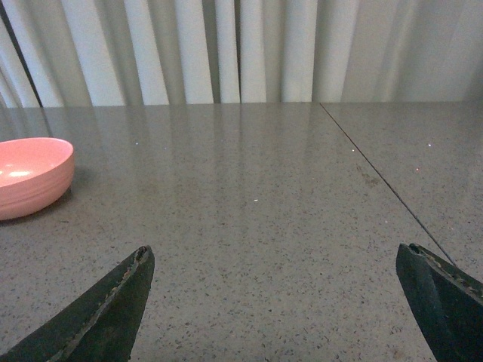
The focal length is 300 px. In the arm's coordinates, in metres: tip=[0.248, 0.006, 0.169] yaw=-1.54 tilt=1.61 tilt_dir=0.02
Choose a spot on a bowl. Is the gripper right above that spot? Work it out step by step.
Bowl: at (35, 165)
Where the gripper would land: below the image
Offset right in the image: about -0.276 m
Offset up in the image: about 0.274 m
Image right, in the arm's axes = (cos(yaw), sin(yaw)) = (cos(-1.54), sin(-1.54)) = (0.031, -1.000)
Image up, in the arm's axes = (-sin(yaw), cos(yaw)) = (1.000, 0.031)
Move = offset right * image right + offset up * image up = -0.276 * (0.031, -1.000) + 0.274 * (1.000, 0.031) = (0.265, 0.284) m
Goal = tip + move = (0.248, 0.006) + (0.265, 0.284) = (0.513, 0.290) m
Length of the move = sqrt(0.265^2 + 0.284^2) = 0.388 m
Lined up (within 0.02 m)? 0.388 >= 0.02, so no
